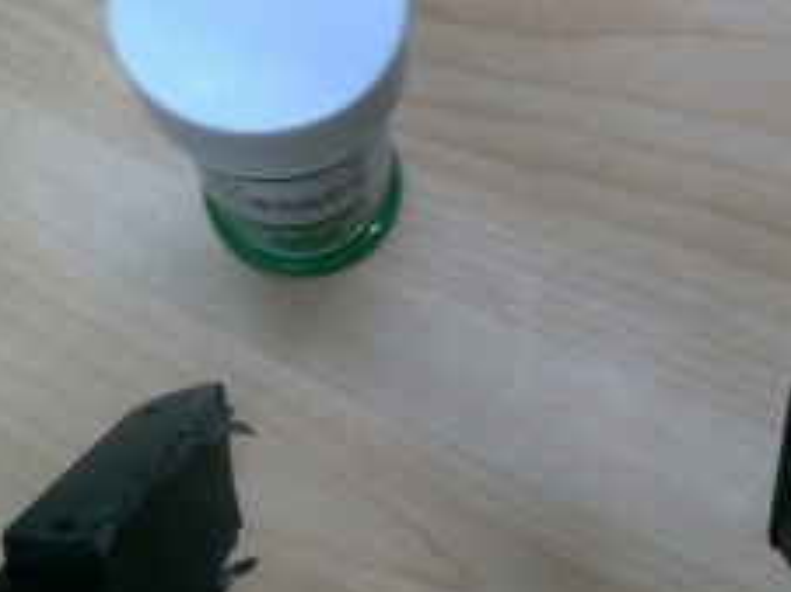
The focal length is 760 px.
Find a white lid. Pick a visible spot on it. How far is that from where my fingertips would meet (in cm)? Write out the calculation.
Where the fingertips would meet: at (503, 432), depth ≈ 11.2 cm
White lid: at (257, 47), depth ≈ 9.9 cm
Forward = object depth − fingertip depth = 9.9 − 11.2 = -1.3 cm
Right of the fingertips ≈ -3.3 cm
Down from the fingertips ≈ -5.1 cm
Distance = √(forward² + right² + down²) = √((-1.3)² + (-3.3)² + (-5.1)²) = 6.2 cm
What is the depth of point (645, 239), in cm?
15.4
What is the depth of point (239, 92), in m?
0.098
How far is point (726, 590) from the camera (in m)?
0.140
